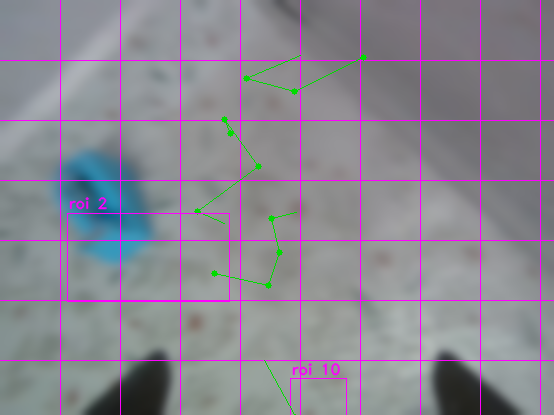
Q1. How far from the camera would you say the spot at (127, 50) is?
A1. 36.1 cm

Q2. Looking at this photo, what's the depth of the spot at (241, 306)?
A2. 23.1 cm

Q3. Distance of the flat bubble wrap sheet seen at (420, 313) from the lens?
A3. 18.4 cm

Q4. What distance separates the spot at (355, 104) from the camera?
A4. 24.0 cm

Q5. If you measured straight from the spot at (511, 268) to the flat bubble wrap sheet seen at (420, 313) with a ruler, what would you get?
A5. 6.9 cm

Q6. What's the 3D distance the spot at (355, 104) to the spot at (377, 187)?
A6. 7.6 cm

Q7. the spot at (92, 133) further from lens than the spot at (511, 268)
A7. yes

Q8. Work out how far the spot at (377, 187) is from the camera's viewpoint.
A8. 21.5 cm

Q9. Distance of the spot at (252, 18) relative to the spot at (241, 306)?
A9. 28.0 cm

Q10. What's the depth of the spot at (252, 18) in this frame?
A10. 30.4 cm

